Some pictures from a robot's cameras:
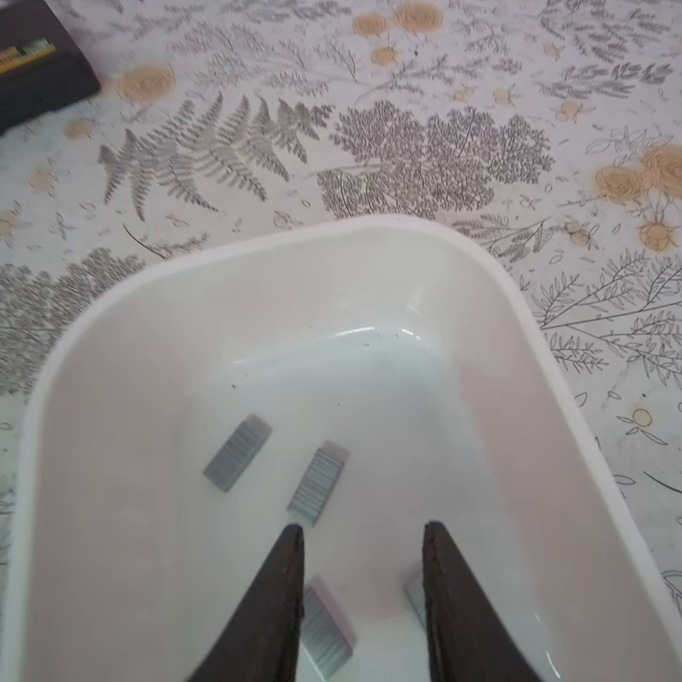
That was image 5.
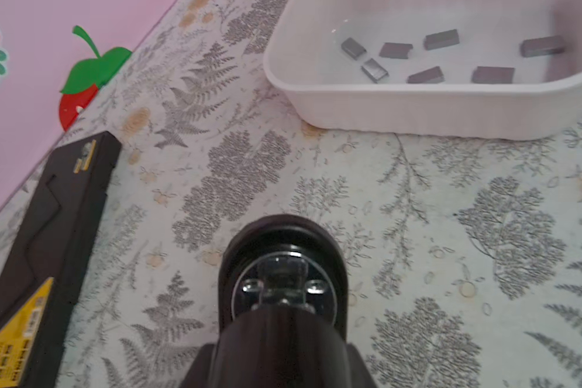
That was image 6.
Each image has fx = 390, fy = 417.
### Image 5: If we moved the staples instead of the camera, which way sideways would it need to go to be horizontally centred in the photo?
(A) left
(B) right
(B)

